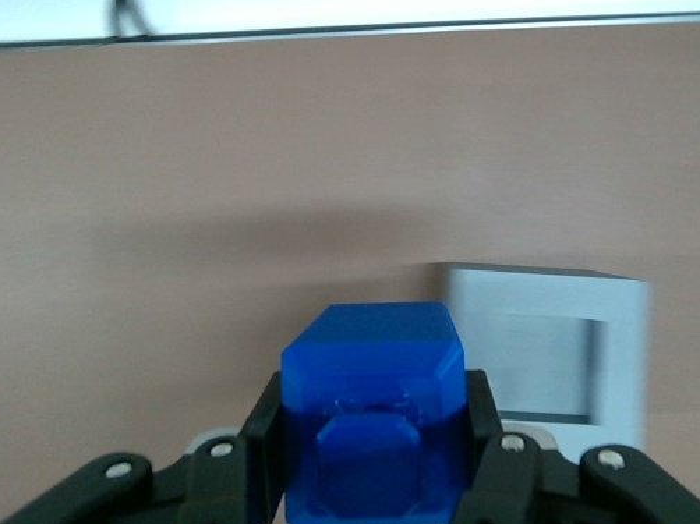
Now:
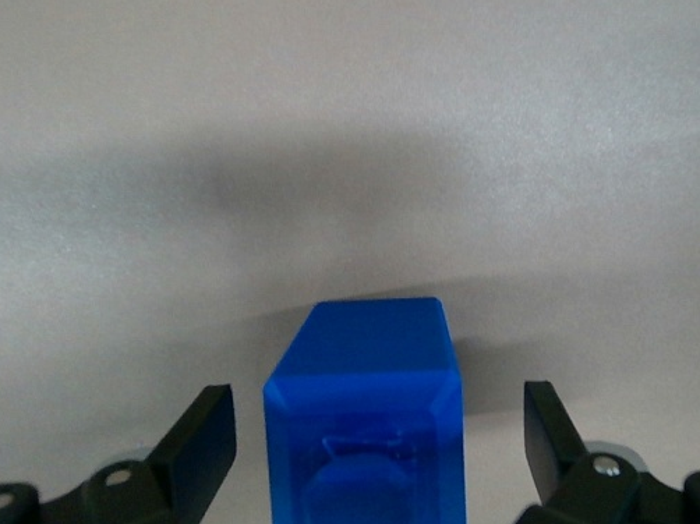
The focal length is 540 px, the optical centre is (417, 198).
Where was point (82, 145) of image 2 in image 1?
[39, 232]
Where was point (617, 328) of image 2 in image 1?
hidden
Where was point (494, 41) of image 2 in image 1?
[272, 202]
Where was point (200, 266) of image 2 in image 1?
[91, 307]
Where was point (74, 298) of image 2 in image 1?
[17, 317]
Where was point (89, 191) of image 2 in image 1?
[38, 258]
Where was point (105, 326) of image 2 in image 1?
[31, 336]
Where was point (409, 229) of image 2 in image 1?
[211, 300]
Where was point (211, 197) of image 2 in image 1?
[104, 269]
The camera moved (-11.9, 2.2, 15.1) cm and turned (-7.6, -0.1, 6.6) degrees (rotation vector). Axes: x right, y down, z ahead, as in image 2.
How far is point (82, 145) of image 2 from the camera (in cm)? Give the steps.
Same point in image 1: (39, 232)
Lens distortion: small
With the camera's turn undone = (39, 232) rotated by (7.6, 0.1, -6.6) degrees = (44, 203)
Disparity in y = 203 − 145 = 58 px
Pixels from centre = 203 − 198 = 5 px
Depth = (focal length × move down − pixels from centre × move ahead) / disparity = (540 × 2.2 − 5 × 15.1) / 58 = (1188 − 75.5) / 58 = 1112.5 / 58 = 19.2 cm
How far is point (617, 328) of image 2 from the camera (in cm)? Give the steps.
Same point in image 1: hidden, so can't triangulate
Depth ≈ 19.1 cm
